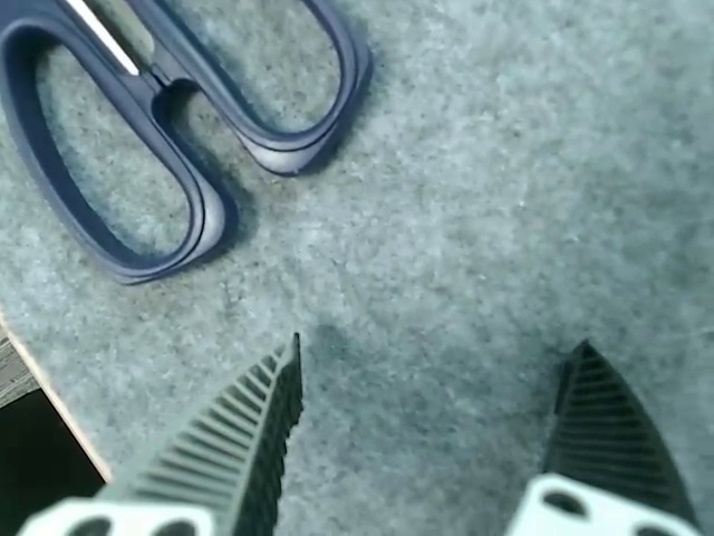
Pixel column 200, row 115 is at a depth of 11.6 cm.
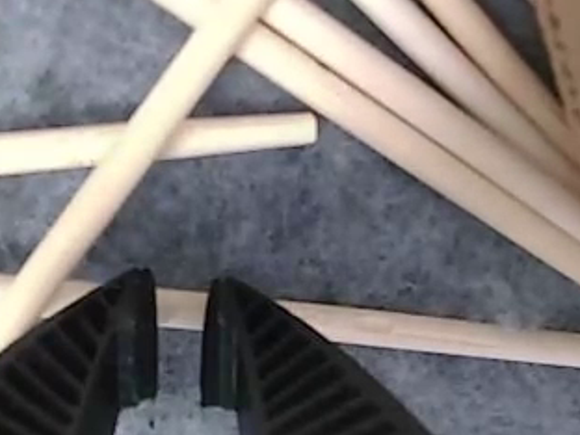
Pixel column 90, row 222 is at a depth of 11.7 cm.
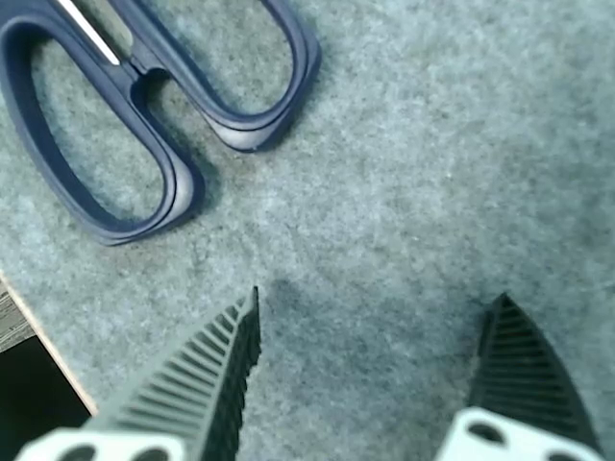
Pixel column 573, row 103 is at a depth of 10.5 cm.
